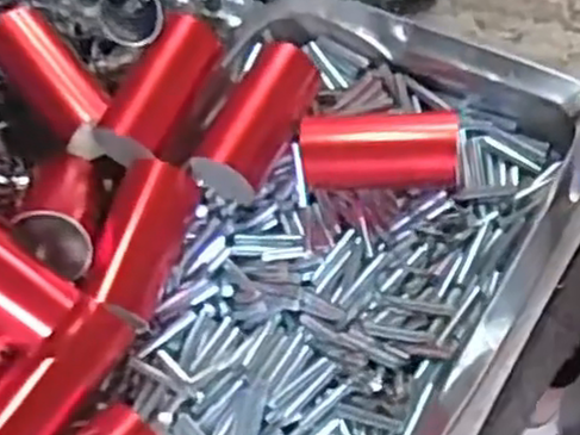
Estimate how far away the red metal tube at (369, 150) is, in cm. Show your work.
Edge pixels: (300, 153), (459, 149)
True size: about 6.4 cm
Size in the image = sqrt((459 - 300)^2 + (153 - 149)^2) = 159 px
Focal length: about 830 px
Distance = focal length * true size / size in the image = 830 * 6.4 / 159 = 33.4 cm
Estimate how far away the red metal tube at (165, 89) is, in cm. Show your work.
Edge pixels: (202, 19), (116, 162)
True size: about 6.9 cm
Size in the image = sqrt((202 - 116)^2 + (162 - 19)^2) = 167 px
Distance = focal length * true size / size in the image = 830 * 6.9 / 167 = 34.3 cm
